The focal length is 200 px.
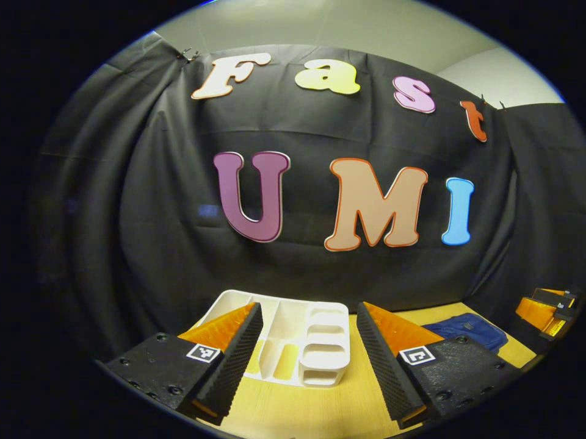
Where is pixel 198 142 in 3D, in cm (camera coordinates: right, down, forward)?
(-34.2, -30.6, 59.0)

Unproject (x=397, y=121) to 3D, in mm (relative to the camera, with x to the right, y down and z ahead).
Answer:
(356, -398, 534)

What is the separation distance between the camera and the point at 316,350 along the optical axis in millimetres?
356

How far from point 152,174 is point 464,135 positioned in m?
1.243

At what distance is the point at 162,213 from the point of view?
2.028ft

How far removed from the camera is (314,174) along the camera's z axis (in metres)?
0.576

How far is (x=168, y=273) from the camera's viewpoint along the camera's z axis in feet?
2.066

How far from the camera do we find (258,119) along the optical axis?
1.838ft

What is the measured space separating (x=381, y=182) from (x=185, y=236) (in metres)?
0.724

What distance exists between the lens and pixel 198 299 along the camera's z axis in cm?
70.0

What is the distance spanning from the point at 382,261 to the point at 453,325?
41.5 cm

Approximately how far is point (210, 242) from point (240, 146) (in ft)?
1.297

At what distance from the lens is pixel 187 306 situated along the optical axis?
666 millimetres

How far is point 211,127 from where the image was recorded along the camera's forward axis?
1.893 feet
